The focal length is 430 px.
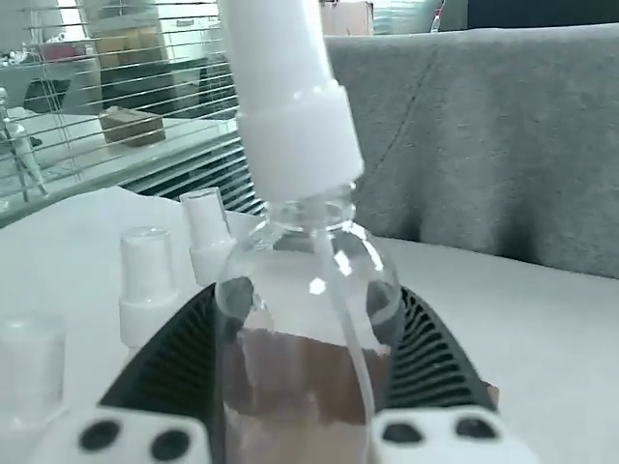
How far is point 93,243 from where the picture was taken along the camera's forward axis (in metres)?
0.490

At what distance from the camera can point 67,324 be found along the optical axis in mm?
356

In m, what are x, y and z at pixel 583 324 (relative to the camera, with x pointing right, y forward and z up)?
(0.193, 0.319, -0.067)

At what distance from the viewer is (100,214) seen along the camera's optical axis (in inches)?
22.28

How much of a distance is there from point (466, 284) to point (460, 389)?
1.013 ft

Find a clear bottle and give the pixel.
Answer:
(290, 289)

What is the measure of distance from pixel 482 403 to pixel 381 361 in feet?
0.078

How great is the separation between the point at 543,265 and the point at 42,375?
0.405 metres

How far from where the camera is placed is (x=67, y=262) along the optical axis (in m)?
0.451

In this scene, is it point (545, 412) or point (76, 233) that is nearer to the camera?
point (545, 412)

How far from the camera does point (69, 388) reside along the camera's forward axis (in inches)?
11.52

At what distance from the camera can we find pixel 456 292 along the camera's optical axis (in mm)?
367

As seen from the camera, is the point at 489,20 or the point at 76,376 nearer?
the point at 76,376

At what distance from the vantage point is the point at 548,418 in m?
0.255

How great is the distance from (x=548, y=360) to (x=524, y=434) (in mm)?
68

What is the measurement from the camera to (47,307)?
37.8 cm

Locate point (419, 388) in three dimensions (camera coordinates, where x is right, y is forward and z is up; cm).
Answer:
(2.0, 8.7, -3.1)

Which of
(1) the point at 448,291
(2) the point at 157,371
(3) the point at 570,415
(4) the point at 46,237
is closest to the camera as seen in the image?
(2) the point at 157,371
